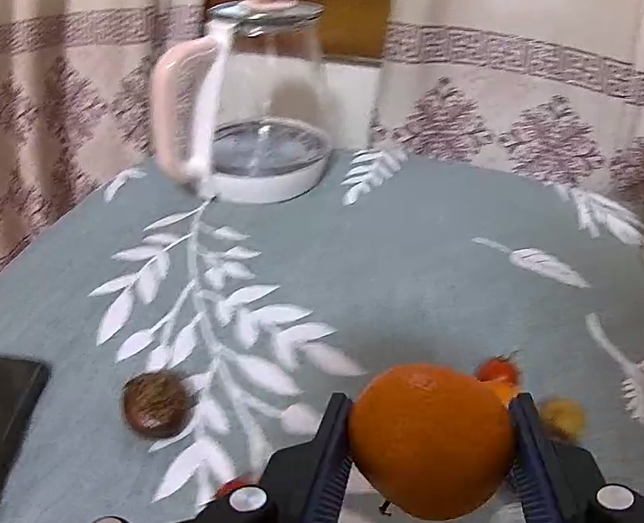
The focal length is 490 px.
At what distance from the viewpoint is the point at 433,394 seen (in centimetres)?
9.6

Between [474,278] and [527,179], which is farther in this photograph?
[527,179]

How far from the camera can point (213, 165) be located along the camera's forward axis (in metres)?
0.463

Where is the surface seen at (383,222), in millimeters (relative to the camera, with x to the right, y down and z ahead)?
(57, -36, 451)

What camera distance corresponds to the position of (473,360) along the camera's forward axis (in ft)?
0.998

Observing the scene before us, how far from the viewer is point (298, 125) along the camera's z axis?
0.571m

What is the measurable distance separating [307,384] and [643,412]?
0.224 meters

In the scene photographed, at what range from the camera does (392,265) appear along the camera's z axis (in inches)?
15.50

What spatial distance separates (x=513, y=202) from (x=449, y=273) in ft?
0.584

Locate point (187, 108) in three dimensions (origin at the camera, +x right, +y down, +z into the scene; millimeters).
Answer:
(-133, -144, 437)

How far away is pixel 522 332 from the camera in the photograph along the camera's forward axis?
32.8 centimetres

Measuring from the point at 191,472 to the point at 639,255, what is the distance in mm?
487

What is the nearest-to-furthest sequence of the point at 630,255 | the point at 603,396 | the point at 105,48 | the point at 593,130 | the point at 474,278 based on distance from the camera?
the point at 603,396
the point at 474,278
the point at 630,255
the point at 593,130
the point at 105,48

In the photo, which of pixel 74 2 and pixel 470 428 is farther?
pixel 74 2

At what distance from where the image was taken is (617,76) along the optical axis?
1.650 feet

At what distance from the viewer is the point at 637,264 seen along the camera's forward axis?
0.431 metres

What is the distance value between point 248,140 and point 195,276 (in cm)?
20.2

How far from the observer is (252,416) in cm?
26.3

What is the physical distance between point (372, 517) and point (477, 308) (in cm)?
19.1

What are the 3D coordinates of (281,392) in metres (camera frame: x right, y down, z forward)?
(-0.026, 0.076, 0.279)

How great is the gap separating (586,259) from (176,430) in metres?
0.393

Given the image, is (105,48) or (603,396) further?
(105,48)

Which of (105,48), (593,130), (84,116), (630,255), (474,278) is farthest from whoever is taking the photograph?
(84,116)
